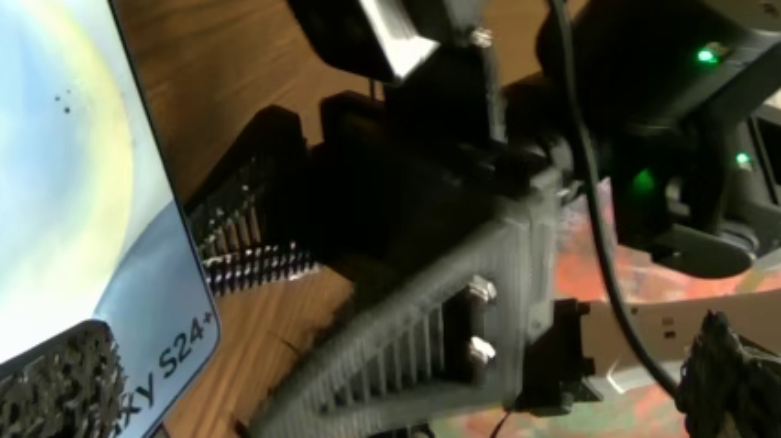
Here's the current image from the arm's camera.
Give me the range from the camera to the phone. I need it in millimeters. Answer in a sentence. Seen from the camera, the phone lies at a depth of 130 mm.
By how much, and which way, is the phone off to the side of the gripper, in millimeters? Answer in a sentence. The left/right displacement of the phone relative to the tool tip is 89 mm left.
